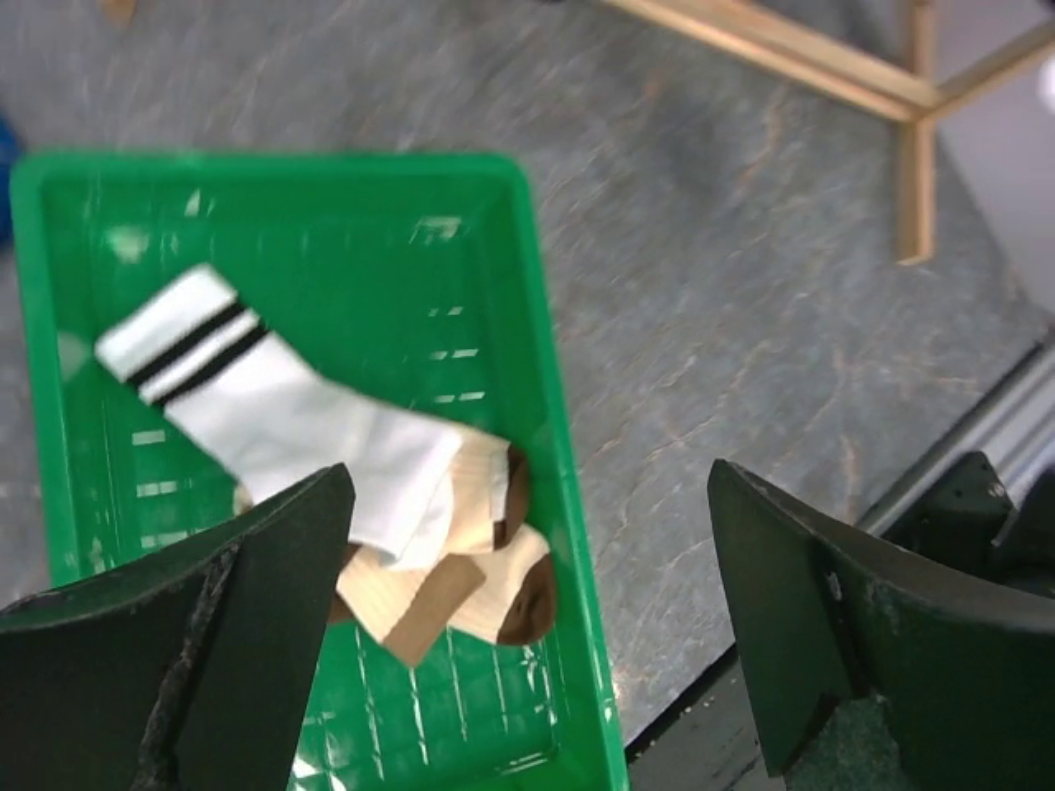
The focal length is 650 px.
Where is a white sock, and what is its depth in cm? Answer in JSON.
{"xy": [200, 355], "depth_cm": 33.8}
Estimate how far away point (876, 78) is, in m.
0.53
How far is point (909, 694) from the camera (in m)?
0.07
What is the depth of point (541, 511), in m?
0.38
